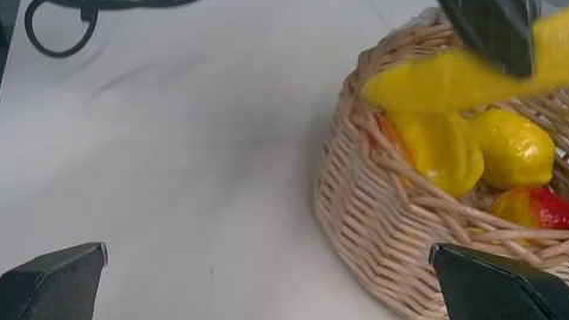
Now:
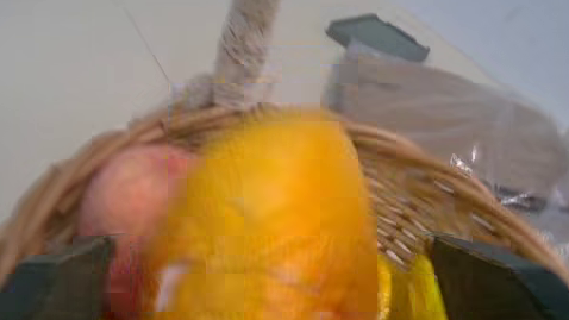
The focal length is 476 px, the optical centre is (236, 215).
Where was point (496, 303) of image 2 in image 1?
on the gripper
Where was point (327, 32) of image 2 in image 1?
out of view
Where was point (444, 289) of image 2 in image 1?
on the gripper
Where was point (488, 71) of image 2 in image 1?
out of view
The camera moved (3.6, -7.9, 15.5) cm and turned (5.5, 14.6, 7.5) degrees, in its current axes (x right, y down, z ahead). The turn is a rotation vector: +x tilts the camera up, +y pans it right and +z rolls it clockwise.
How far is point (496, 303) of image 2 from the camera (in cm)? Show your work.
Match in image 1: it moves with the camera, so can't triangulate
Depth by eye ≈ 7.7 cm
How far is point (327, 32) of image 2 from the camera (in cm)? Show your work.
Match in image 1: out of view, so can't triangulate
Depth by eye ≈ 58.0 cm
